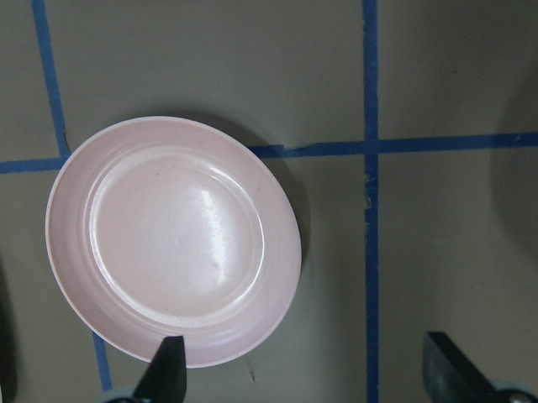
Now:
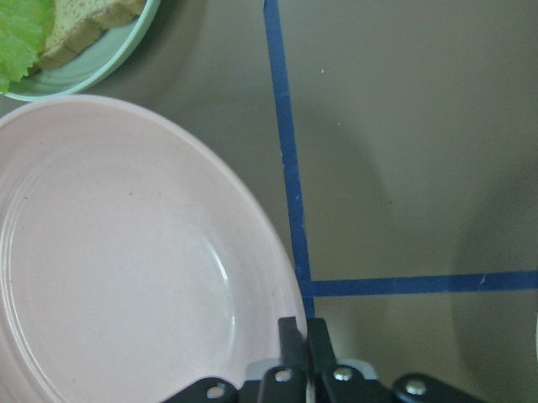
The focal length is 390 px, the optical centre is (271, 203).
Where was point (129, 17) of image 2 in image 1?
out of view
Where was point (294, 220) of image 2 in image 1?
[369, 85]
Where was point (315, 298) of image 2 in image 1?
[380, 154]
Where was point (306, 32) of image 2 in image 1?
out of view
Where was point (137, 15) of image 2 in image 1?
out of view
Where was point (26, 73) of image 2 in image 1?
out of view
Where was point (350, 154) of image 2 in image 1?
[426, 26]
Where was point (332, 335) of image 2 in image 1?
[390, 185]
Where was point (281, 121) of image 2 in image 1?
out of view
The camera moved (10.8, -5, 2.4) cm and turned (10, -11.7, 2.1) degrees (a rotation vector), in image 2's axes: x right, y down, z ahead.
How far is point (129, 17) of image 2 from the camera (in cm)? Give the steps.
In image 1: out of view, so can't triangulate
Depth by eye ≈ 25.2 cm
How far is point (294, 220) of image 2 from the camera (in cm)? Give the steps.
In image 1: (369, 85)
Lens distortion: small
With the camera's turn undone = (369, 85) rotated by (-10, 11.7, -2.1) degrees = (450, 146)
Shift in x = 450 - 294 = 156 px
Pixels from centre = 450 - 271 = 179 px
Depth = (focal length * move right - pixels from centre * move ahead) / shift = (390 * 10.8 - 179 * 2.4) / 156 = (4212 - 429.6) / 156 = 3782.4 / 156 = 24.2 cm
